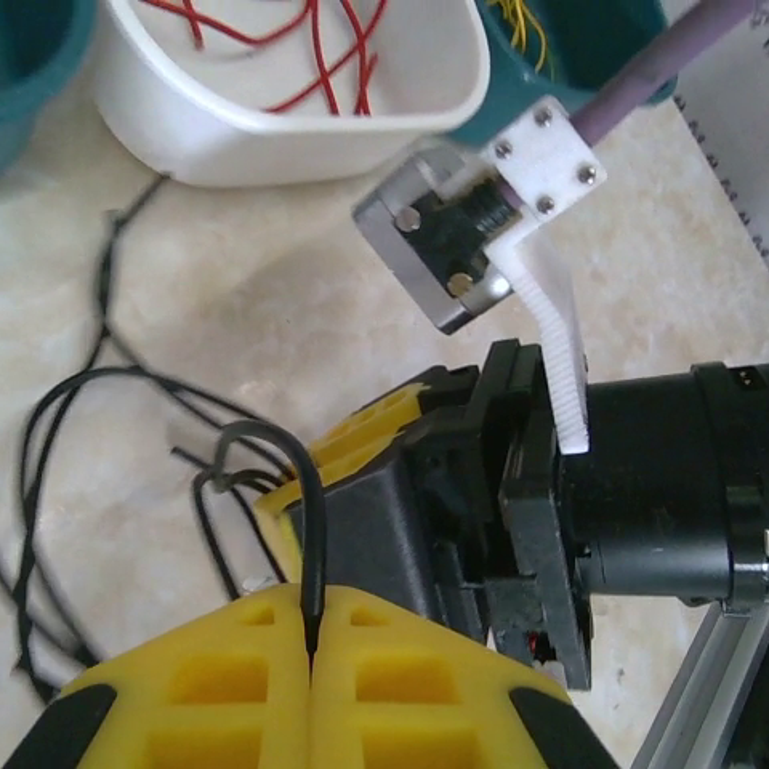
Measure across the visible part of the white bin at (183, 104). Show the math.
Real size ≈ 15.0 cm
Opposite edges: (95, 93), (484, 93)
Size in pixels = 484 - 95 = 389 px
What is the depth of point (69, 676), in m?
0.193
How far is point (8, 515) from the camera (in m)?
0.195
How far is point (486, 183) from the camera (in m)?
0.131
